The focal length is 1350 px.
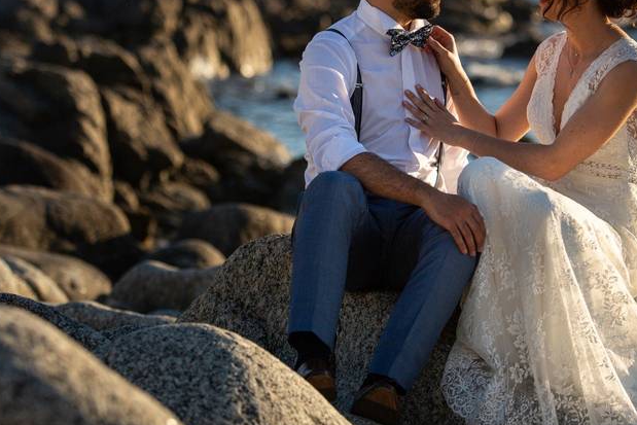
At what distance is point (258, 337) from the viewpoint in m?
5.68

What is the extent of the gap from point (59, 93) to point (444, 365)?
1149 centimetres

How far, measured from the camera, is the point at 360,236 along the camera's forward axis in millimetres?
5340

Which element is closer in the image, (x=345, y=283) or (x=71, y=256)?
(x=345, y=283)

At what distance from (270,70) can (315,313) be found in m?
27.7

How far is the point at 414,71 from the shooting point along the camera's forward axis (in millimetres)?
5921

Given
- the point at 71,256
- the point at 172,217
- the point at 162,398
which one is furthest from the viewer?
the point at 172,217

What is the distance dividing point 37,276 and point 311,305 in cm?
480

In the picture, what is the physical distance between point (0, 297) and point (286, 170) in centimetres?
1085

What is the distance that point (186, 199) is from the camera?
15.9 meters

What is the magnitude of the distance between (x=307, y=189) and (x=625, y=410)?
148 centimetres

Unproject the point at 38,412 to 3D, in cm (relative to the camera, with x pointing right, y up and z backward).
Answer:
(-58, -42, -282)

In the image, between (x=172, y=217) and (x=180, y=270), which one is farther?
(x=172, y=217)

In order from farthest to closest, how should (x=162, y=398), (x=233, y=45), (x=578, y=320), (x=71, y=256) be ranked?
1. (x=233, y=45)
2. (x=71, y=256)
3. (x=578, y=320)
4. (x=162, y=398)

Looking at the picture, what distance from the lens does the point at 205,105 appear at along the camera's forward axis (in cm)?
2115

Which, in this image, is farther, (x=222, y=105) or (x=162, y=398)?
(x=222, y=105)

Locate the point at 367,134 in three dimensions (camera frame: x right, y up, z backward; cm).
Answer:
(21, 34, -583)

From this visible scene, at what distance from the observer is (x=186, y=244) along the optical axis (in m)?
11.4

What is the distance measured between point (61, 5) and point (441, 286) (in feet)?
95.5

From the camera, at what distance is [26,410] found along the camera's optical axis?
111 inches

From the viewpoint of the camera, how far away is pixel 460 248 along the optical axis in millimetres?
5170

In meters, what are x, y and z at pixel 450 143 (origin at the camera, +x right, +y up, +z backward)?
(0.56, 0.29, -5.67)

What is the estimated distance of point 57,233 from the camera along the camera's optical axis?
38.8 ft
